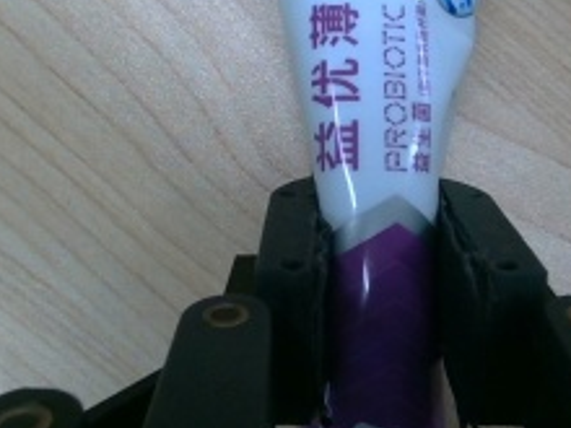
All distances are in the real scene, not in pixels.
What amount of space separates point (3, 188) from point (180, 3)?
5.3cm

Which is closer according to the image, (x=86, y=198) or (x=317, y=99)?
(x=317, y=99)

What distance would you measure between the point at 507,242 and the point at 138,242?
0.074 m

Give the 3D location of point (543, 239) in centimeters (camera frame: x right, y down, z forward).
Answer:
(5.2, 0.5, 11.0)

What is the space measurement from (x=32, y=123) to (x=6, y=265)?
30 mm

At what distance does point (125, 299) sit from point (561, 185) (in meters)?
0.092

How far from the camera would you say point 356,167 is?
0.269ft

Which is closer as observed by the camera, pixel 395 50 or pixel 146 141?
pixel 395 50

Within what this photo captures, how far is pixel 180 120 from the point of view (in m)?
0.118

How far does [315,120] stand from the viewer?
0.272ft

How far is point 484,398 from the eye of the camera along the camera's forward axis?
0.073m

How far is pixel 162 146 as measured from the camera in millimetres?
119

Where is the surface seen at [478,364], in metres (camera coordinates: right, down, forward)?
(0.025, 0.019, 0.072)

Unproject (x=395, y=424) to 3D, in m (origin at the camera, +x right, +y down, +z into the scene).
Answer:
(0.016, 0.029, 0.079)

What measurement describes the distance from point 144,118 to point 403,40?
0.199ft

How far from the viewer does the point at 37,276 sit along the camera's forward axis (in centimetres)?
12.1

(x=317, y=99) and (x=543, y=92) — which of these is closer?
(x=317, y=99)

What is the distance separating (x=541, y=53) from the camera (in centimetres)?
11.0

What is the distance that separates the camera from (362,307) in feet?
0.265

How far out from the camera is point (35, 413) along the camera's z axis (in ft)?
0.197

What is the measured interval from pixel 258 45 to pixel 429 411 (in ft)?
0.255
